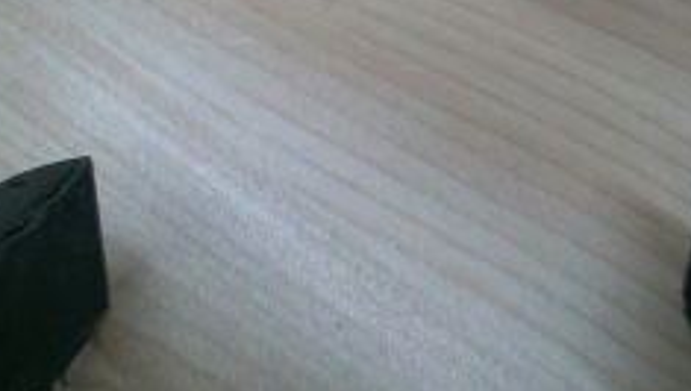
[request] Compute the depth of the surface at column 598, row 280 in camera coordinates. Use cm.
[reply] 9.9 cm
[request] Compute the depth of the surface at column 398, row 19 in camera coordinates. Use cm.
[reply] 11.7 cm
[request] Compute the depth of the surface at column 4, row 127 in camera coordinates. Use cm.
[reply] 11.0 cm
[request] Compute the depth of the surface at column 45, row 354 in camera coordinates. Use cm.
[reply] 7.3 cm
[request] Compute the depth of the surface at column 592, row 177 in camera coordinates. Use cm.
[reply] 10.5 cm
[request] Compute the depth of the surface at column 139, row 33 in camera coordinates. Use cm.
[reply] 11.7 cm
